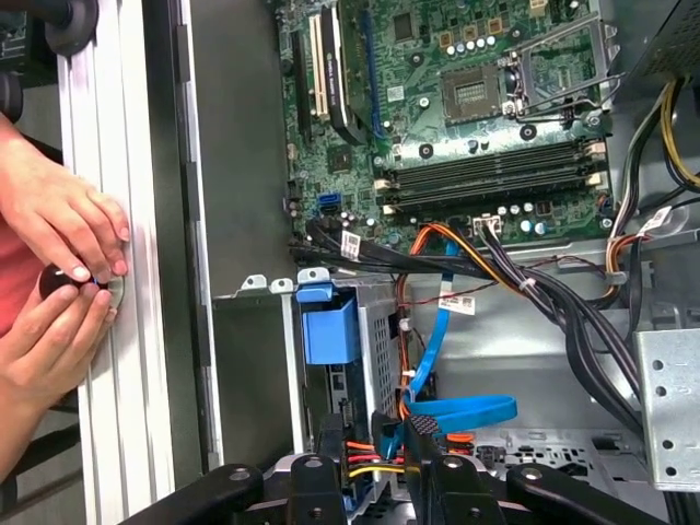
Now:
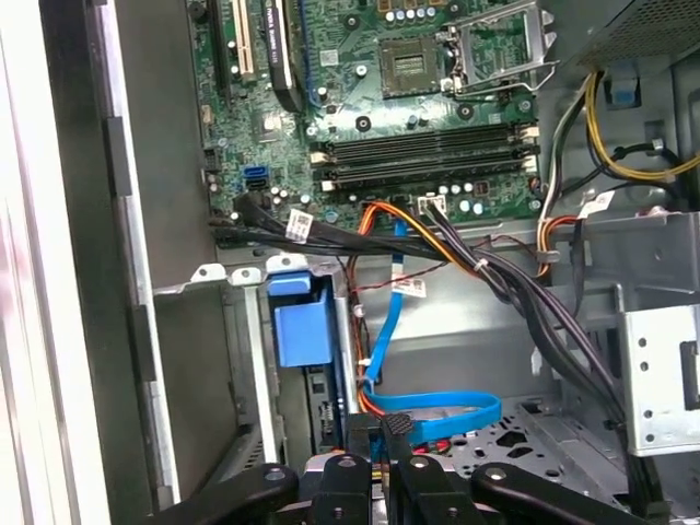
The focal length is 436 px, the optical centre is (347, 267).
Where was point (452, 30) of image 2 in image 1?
[513, 55]
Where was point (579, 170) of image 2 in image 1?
[662, 185]
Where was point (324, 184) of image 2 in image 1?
[384, 208]
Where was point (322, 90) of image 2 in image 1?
[386, 123]
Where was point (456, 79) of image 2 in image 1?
[518, 101]
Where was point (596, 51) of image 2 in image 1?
[661, 60]
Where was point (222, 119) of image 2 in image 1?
[304, 155]
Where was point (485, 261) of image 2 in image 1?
[531, 281]
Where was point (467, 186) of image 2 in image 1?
[527, 206]
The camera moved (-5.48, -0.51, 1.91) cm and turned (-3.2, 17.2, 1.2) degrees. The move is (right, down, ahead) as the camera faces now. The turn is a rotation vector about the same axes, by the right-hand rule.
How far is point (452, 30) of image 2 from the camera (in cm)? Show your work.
In image 1: (513, 55)
Lens distortion: small
Corrected for the turn = (513, 55) rotated by (3.2, -17.2, -1.2) degrees = (373, 37)
Disparity in x = 373 − 452 = -79 px
Pixels from centre = 373 − 347 = 26 px
Depth = (focal length × move right − pixels from centre × move ahead) / disparity = (436 × (-5.48) − 26 × 1.91) / (-79) = (-2389.28 − 49.66) / (-79) = -2438.94 / (-79) = 30.9 cm
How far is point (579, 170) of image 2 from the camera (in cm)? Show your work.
In image 1: (662, 185)
Lens distortion: small
Corrected for the turn = (662, 185) rotated by (3.2, -17.2, -1.2) degrees = (495, 169)
Disparity in x = 495 − 579 = -84 px
Pixels from centre = 495 − 347 = 148 px
Depth = (focal length × move right − pixels from centre × move ahead) / disparity = (436 × (-5.48) − 148 × 1.91) / (-84) = (-2389.28 − 282.68) / (-84) = -2671.96 / (-84) = 31.8 cm
